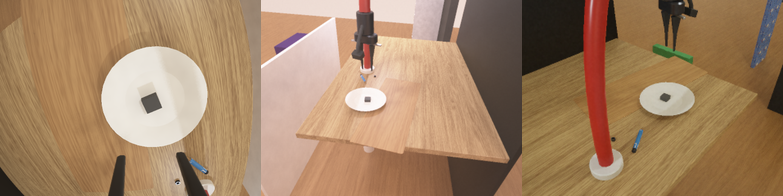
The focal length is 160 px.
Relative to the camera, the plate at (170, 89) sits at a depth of 287 millimetres.
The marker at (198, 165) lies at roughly 344 millimetres from the camera.
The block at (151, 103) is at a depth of 282 millimetres.
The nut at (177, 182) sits 373 millimetres from the camera.
